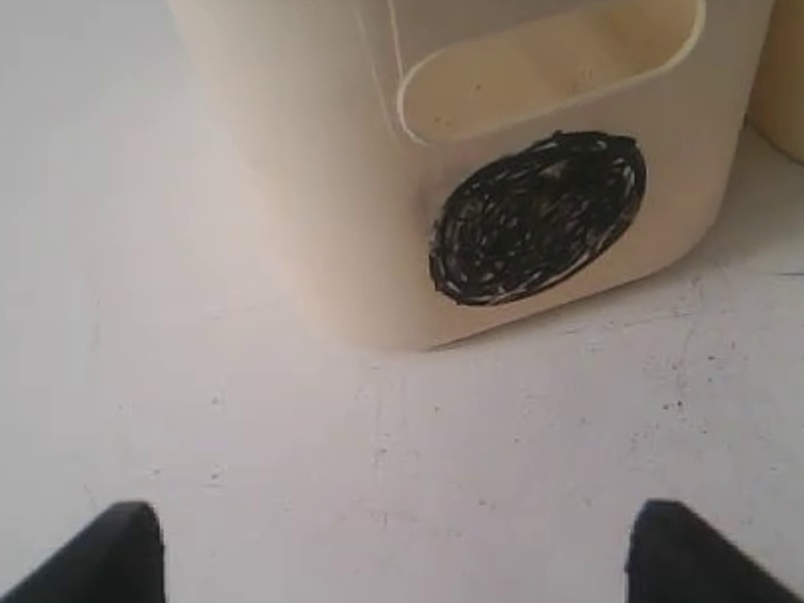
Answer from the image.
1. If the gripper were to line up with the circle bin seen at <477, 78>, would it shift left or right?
right
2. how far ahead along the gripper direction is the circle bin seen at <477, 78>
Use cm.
32.2 cm
